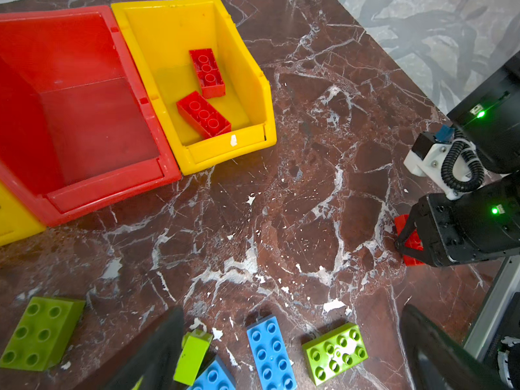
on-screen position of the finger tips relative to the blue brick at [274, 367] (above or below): above
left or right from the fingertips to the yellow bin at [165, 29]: left
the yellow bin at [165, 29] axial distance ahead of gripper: 10 in
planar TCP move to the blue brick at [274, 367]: left 1 in; down 6 in
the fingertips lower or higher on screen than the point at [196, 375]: higher
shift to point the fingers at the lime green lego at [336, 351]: right 2 in; down 6 in
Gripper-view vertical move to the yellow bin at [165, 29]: up
